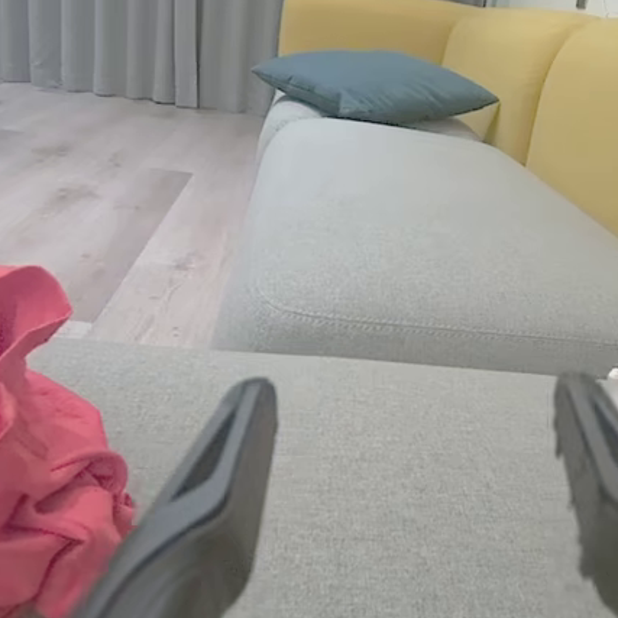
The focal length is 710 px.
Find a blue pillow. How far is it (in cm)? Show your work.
Location: (368, 86)
Opposite edges: (274, 87), (482, 87)
Span in pixels = 482 − 274 = 208 px
Real span ≈ 53.8 cm
Distance from the camera = focal length × real span ÷ span in pixels = 710 × 53.8 ÷ 208 = 183.6 cm
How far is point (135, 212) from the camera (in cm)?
188.3
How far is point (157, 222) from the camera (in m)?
1.84
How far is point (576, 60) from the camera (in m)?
1.47
